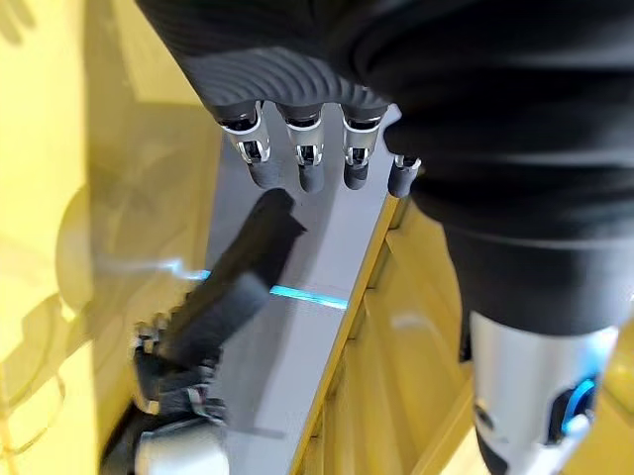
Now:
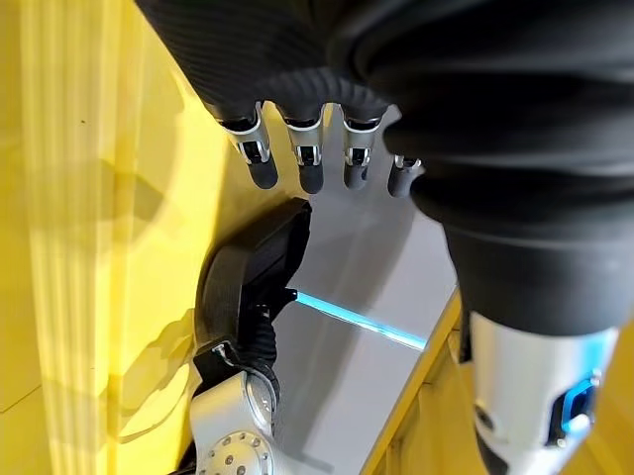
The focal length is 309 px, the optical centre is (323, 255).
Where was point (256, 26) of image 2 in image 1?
on the gripper
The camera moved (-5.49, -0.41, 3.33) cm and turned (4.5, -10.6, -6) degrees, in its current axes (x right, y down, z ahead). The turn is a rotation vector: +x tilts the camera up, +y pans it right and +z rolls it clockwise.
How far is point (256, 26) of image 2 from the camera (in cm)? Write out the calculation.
In image 1: it moves with the camera, so can't triangulate
Depth by eye ≈ 6.8 cm
